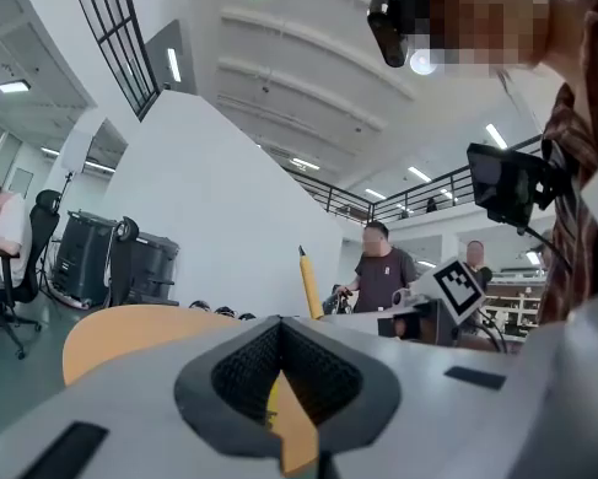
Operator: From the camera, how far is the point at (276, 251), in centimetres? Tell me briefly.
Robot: It's 290 cm away.
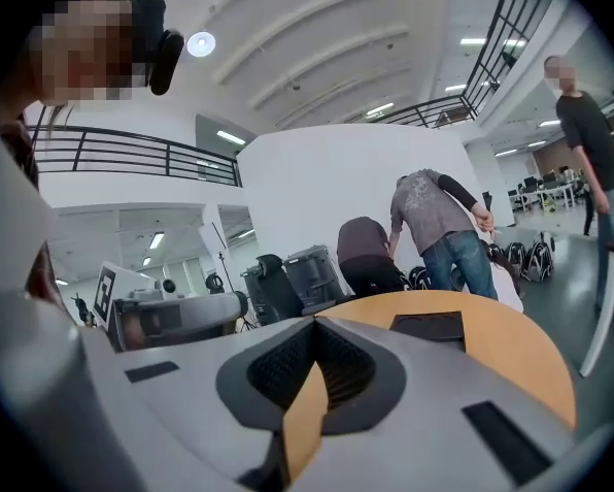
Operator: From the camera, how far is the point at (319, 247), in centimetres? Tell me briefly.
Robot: It's 216 cm away.
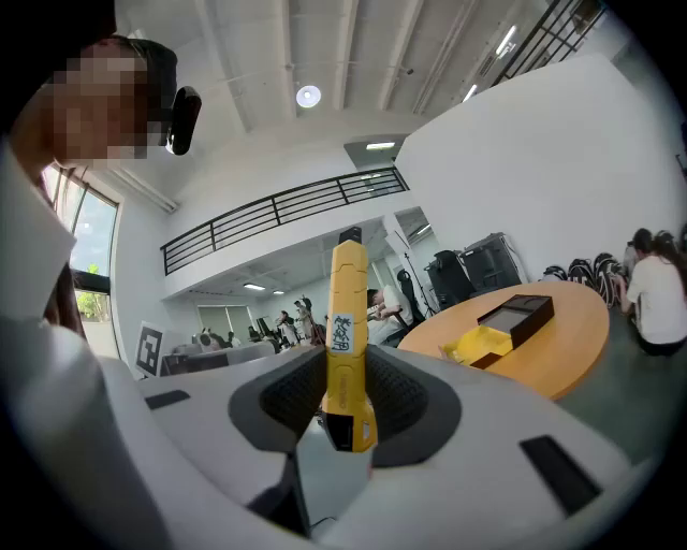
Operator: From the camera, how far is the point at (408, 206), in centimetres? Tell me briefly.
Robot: It's 357 cm away.
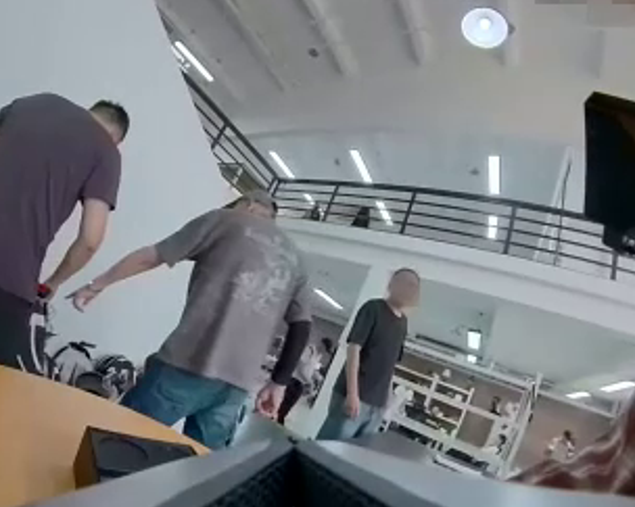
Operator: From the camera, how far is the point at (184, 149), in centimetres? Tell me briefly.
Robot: It's 251 cm away.
